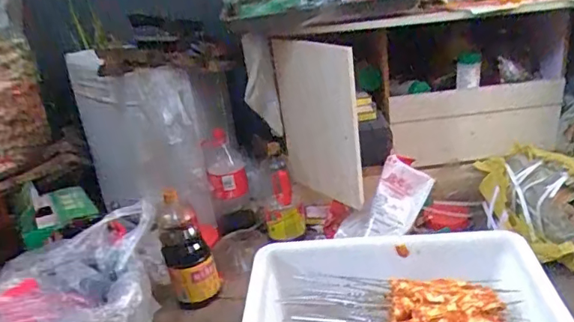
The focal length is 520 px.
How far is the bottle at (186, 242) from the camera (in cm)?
115.2
